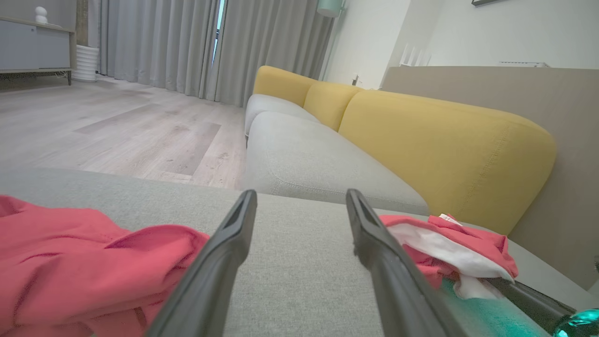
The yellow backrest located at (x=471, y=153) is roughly 0.395 m across.
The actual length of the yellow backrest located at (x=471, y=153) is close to 1.098 m.
